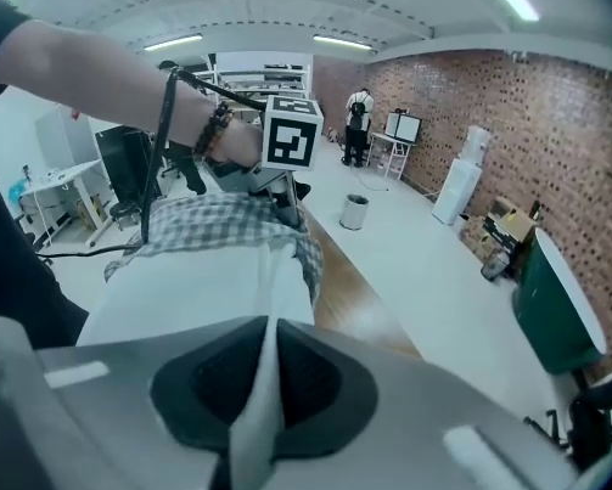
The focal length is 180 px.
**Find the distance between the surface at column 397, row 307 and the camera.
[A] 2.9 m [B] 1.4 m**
B

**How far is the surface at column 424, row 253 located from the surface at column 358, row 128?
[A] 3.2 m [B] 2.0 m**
A

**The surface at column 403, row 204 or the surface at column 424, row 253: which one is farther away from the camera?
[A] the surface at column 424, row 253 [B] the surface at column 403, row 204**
B

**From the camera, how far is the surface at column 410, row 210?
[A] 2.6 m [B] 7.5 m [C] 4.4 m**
A

